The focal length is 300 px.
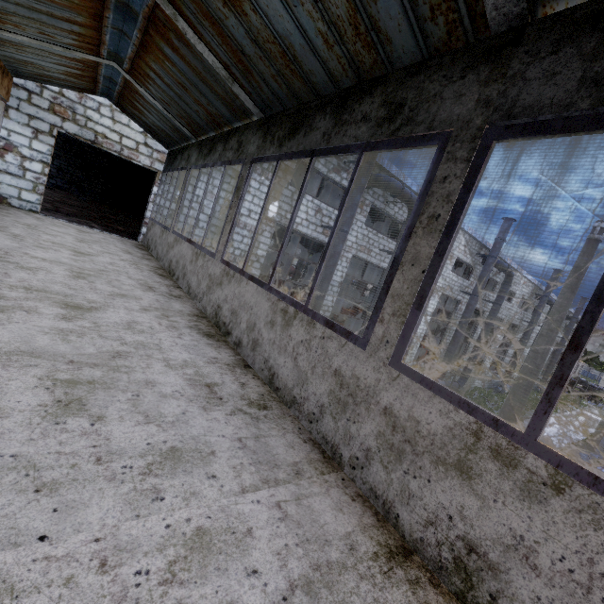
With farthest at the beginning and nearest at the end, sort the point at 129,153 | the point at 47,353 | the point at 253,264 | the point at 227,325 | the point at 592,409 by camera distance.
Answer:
1. the point at 592,409
2. the point at 253,264
3. the point at 129,153
4. the point at 227,325
5. the point at 47,353

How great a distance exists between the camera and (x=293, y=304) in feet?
9.36

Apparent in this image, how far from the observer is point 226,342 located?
3.67m

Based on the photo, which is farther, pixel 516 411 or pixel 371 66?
pixel 516 411

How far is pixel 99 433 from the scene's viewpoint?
1646 millimetres

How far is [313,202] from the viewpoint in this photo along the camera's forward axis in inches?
492

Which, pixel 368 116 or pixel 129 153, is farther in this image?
pixel 129 153

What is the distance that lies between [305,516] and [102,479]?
1.01 metres

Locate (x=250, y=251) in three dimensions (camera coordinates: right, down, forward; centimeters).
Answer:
(-64, -63, 377)

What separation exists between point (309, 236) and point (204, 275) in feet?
28.8

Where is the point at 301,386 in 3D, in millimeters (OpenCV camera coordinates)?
(-4, 713, 2549)

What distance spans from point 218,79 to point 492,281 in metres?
27.3

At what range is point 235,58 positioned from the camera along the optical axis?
11.3 ft

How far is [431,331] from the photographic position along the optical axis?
4809 cm

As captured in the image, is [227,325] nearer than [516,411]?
Yes

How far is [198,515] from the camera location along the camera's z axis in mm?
1387

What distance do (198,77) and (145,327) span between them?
361cm

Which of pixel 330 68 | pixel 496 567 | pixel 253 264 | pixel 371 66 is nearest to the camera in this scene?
pixel 496 567

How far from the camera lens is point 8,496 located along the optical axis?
1.19 meters

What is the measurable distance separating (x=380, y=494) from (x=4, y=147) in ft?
34.6

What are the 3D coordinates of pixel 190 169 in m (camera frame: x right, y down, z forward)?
(-2.48, -2.94, 6.70)

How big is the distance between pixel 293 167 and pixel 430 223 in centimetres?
1072

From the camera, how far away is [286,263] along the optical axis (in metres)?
33.5
